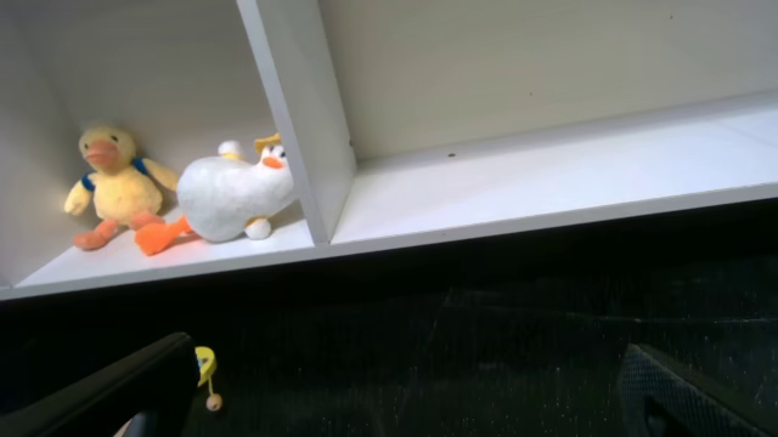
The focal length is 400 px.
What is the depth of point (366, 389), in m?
0.302
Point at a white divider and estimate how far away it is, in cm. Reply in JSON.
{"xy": [282, 22], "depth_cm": 29.2}
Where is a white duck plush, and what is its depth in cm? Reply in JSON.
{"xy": [234, 192], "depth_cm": 34.0}
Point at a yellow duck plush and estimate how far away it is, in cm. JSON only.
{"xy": [128, 196], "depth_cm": 43.0}
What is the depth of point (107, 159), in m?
0.420
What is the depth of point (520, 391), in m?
0.275
